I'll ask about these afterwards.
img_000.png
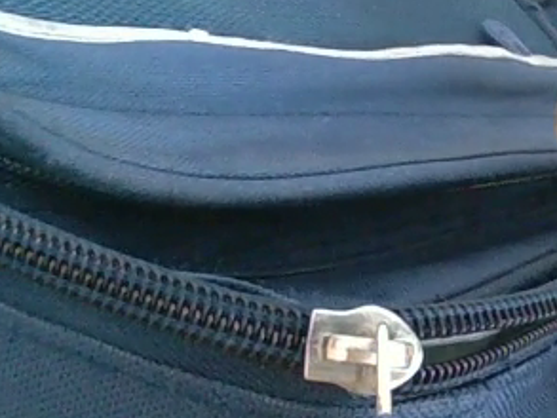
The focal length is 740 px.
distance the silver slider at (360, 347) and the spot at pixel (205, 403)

0.9 in.

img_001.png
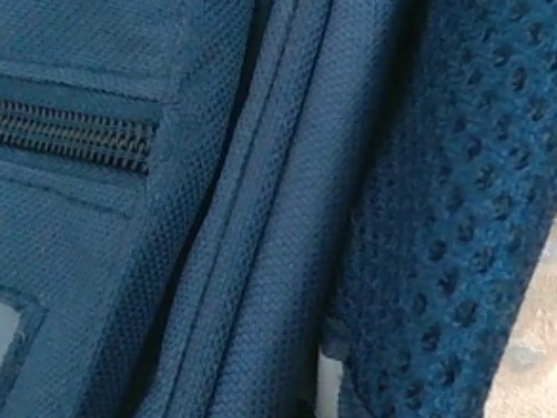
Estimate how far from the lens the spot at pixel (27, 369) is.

3.8 in.

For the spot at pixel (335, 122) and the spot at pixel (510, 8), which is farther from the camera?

The spot at pixel (335, 122).

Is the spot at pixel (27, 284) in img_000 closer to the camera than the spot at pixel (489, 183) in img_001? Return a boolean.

False

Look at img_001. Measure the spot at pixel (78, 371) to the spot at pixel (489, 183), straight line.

2.2 in.

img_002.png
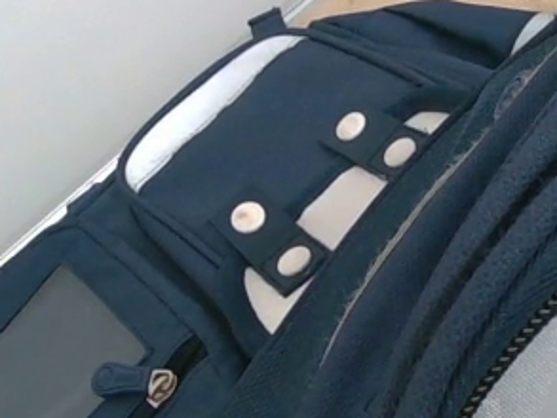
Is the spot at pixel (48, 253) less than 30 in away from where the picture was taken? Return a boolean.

True

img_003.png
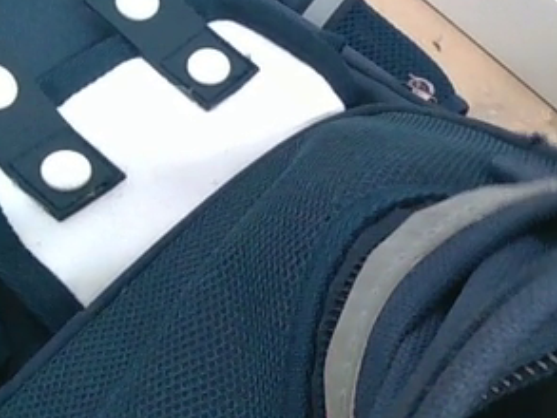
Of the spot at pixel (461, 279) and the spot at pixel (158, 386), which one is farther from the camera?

The spot at pixel (158, 386).

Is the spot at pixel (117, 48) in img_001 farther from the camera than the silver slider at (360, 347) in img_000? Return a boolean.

True

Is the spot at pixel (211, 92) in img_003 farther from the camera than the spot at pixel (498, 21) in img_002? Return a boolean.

False

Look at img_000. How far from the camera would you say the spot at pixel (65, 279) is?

3.8 in.

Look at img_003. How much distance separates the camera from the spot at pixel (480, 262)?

3.9 in.

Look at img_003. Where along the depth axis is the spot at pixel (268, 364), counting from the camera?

5.8 in.

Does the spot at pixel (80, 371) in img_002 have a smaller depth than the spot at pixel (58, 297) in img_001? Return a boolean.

False

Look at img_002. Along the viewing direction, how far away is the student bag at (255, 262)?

11.6 in.

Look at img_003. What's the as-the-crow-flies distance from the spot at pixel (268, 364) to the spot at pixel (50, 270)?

3.6 in.

